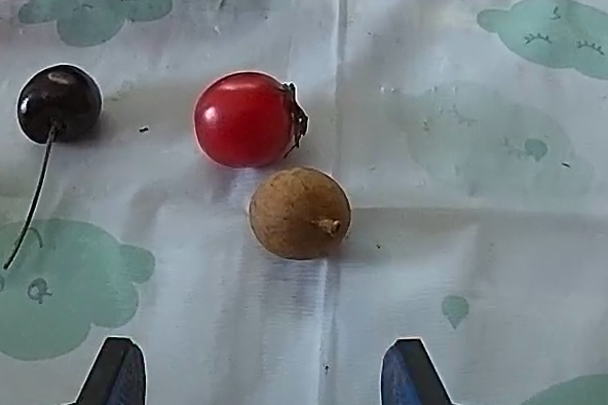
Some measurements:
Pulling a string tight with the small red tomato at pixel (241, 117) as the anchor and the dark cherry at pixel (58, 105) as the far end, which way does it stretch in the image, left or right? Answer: left
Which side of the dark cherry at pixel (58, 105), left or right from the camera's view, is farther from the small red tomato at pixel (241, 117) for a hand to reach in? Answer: left
